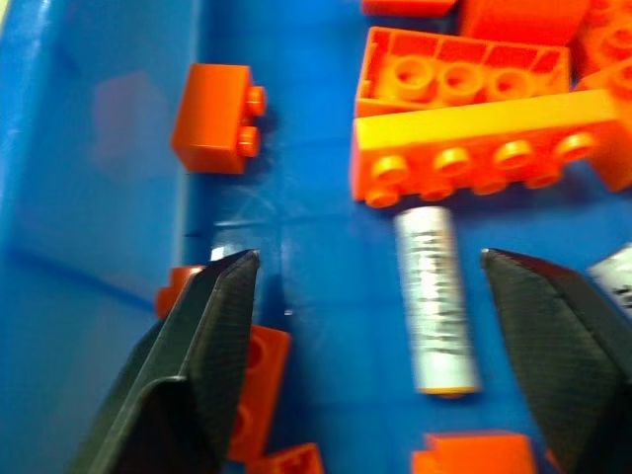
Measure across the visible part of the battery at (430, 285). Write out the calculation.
True span ≈ 4.9 cm
Edges: (417, 207), (449, 395)
Span in the image = sqrt((449 - 417)^2 + (395 - 207)^2) = 191 px
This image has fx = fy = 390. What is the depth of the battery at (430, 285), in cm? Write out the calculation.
Distance = focal length * true span / span in the image = 390 * 4.9 / 191 = 10.0 cm
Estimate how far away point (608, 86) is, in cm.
11.1
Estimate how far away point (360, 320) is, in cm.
10.8
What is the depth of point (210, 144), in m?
0.11
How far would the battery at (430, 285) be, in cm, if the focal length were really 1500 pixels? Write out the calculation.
Distance = focal length * true span / span in the image = 1500 * 4.9 / 191 = 38.5 cm
